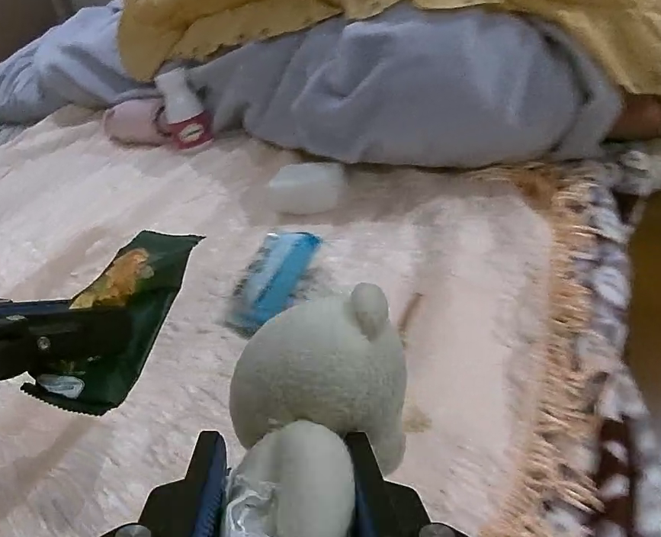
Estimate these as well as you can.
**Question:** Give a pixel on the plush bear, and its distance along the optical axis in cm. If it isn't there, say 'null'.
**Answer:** (316, 397), 11.3 centimetres

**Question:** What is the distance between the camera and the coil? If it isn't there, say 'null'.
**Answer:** null

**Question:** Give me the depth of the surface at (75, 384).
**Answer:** 15.2 centimetres from the camera.

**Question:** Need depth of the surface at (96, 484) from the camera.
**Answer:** 21.0 centimetres or so.

